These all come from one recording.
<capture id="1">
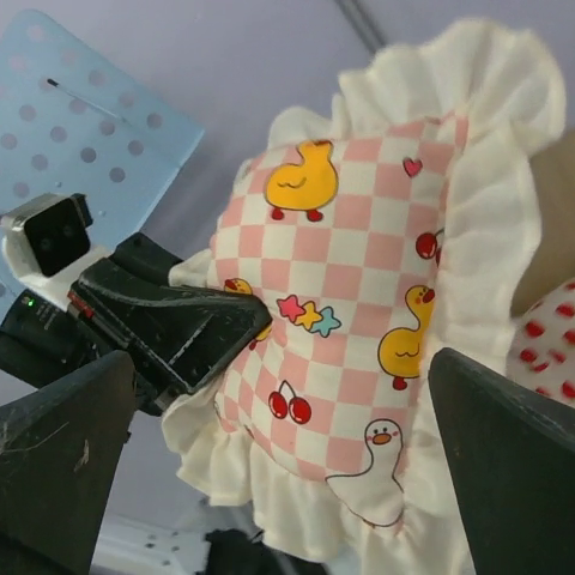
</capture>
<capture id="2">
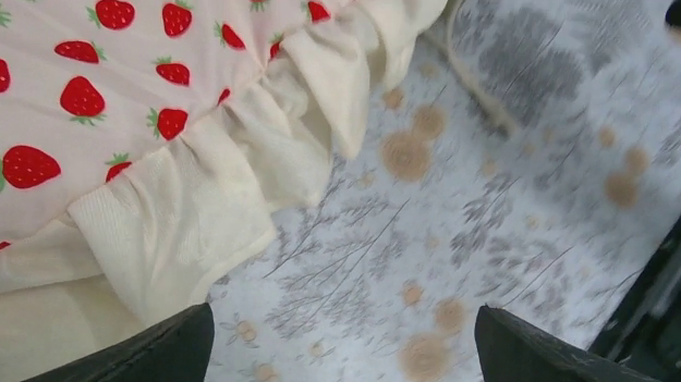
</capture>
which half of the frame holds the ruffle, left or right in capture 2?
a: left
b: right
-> a
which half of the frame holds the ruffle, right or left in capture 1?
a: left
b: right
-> b
